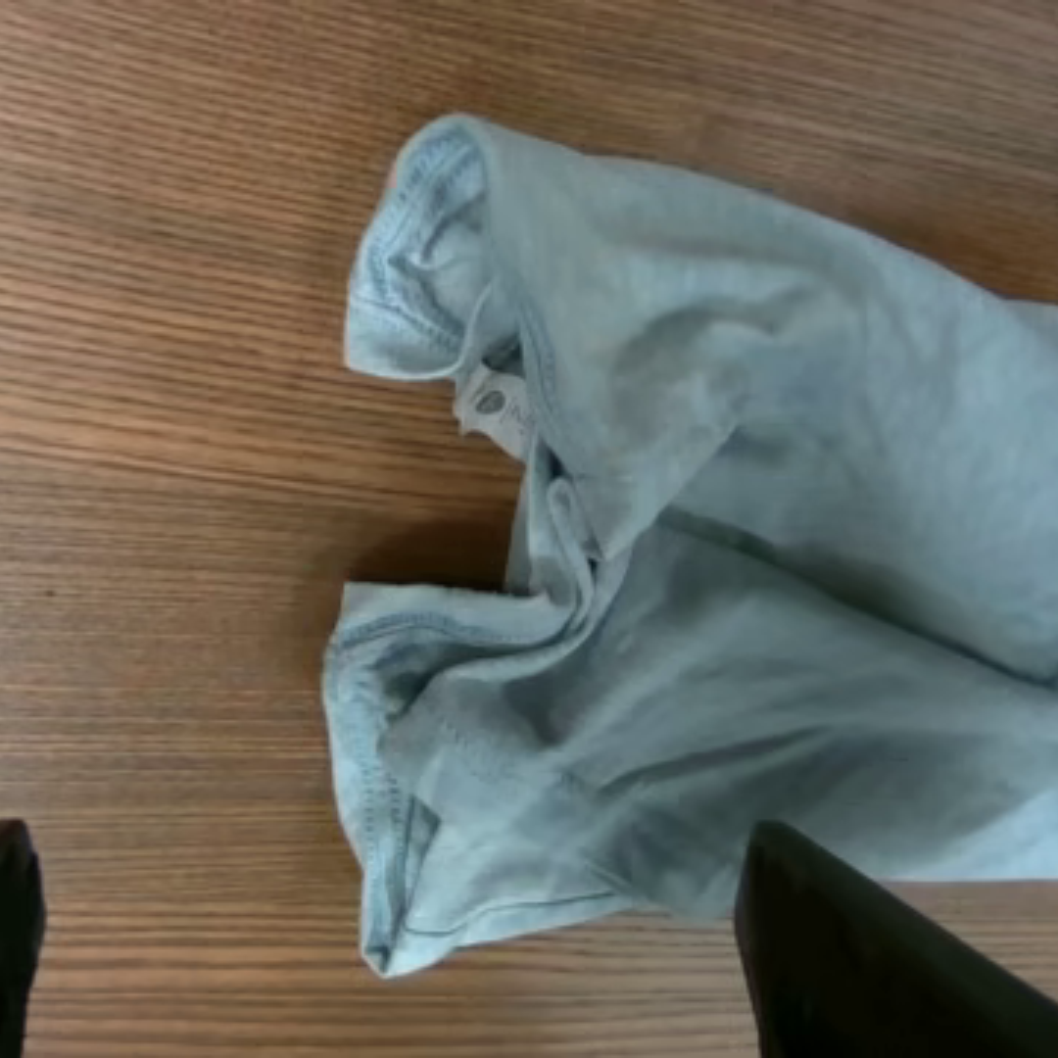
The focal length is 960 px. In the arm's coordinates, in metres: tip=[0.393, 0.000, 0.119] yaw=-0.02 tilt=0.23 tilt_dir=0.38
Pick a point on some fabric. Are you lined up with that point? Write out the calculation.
Fabric: pixel (915, 606)
Spot straight below the gripper: (269, 475)
Gap right in the picture ≈ 0.176 m
Gap up in the picture ≈ -0.046 m
Picture right, in the arm's axes = (cos(yaw), sin(yaw)) = (cos(-0.02), sin(-0.02)) = (1.000, -0.020)
Picture up, in the arm's axes = (-sin(yaw), cos(yaw)) = (0.020, 1.000)
Move = gap right * picture right + gap up * picture up = 0.176 * (1.000, -0.020) + (-0.046) * (0.020, 1.000) = (0.175, -0.050) m
New position = tip + move = (0.393, 0.000) + (0.175, -0.050) = (0.568, -0.050) m
Length of the move = sqrt(0.175^2 + (-0.050)^2) = 0.182 m
Lined up (within 0.02 m)? 0.182 >= 0.02, so no
